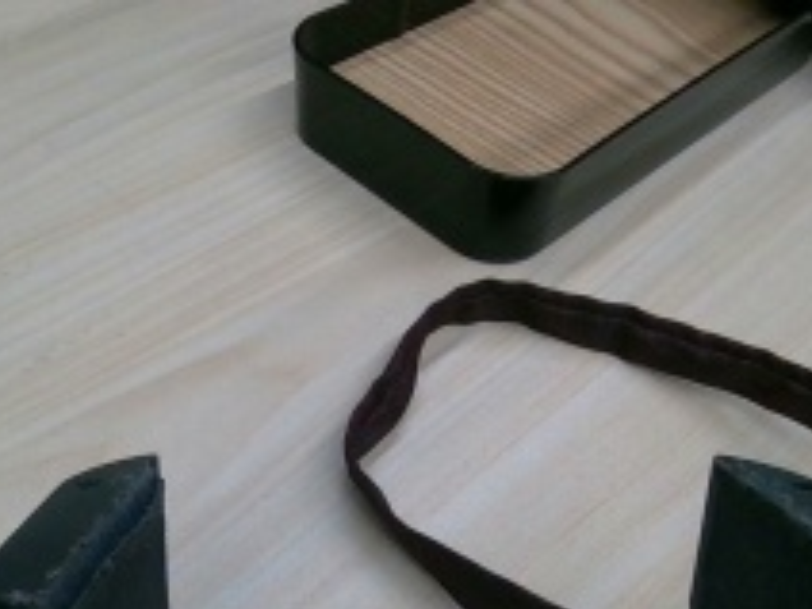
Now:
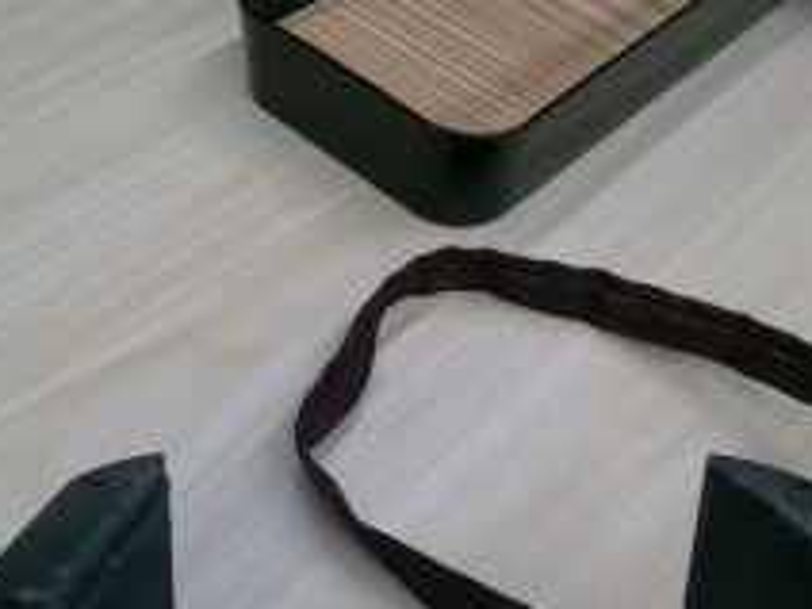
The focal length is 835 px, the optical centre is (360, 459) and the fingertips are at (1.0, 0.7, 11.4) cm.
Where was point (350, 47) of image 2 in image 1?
[395, 95]
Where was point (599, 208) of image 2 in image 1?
[625, 252]
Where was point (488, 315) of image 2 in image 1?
[522, 345]
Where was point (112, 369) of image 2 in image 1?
[167, 380]
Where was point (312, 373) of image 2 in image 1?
[358, 390]
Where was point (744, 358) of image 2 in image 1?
[766, 391]
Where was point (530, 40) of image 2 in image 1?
[561, 95]
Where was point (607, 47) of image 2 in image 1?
[633, 105]
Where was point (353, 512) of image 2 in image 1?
[399, 519]
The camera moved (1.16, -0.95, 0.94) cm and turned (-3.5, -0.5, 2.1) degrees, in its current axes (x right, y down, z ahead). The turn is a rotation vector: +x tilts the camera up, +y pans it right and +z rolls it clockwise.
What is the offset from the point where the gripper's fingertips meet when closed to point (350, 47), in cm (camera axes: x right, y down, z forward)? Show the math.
Same point in image 1: (395, 95)
Lens distortion: small
Without the rotation = (395, 95) rotated by (3.5, 0.5, -2.1) degrees = (389, 31)
Shift in x = 389 − 350 = 39 px
Pixels from centre = 389 − 360 = 29 px
Depth = (focal length × move right − pixels from centre × move ahead) ÷ shift = (835 × 1.16 − 29 × 0.94) ÷ 39 = (968.6 − 27.26) ÷ 39 = 941.34 ÷ 39 = 24.1 cm
Right of the camera = (x − centre x) × depth ÷ focal length = (350 − 360) × 24.1 ÷ 835 = -0.3 cm
Down from the camera = (y − centre y) × depth ÷ focal length = (47 − 459) × 24.1 ÷ 835 = -11.9 cm
Offset = (right, down, depth) − fingertips = (-0.3, -11.9, 24.1) − (1.0, 0.7, 11.4) = (-1.3, -12.6, 12.7) cm
Between the fingers? no
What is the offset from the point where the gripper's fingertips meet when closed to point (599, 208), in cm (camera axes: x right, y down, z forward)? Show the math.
Same point in image 1: (625, 252)
Lens distortion: small
Without the rotation = (625, 252) rotated by (3.5, 0.5, -2.1) degrees = (629, 186)
Shift in x = 629 − 599 = 30 px
Pixels from centre = 629 − 360 = 269 px
Depth = (focal length × move right − pixels from centre × move ahead) ÷ shift = (835 × 1.16 − 269 × 0.94) ÷ 30 = (968.6 − 252.86) ÷ 30 = 715.74 ÷ 30 = 23.9 cm
Right of the camera = (x − centre x) × depth ÷ focal length = (599 − 360) × 23.9 ÷ 835 = 6.8 cm
Down from the camera = (y − centre y) × depth ÷ focal length = (208 − 459) × 23.9 ÷ 835 = -7.2 cm
Offset = (right, down, depth) − fingertips = (6.8, -7.2, 23.9) − (1.0, 0.7, 11.4) = (5.8, -7.9, 12.5) cm
Between the fingers? no
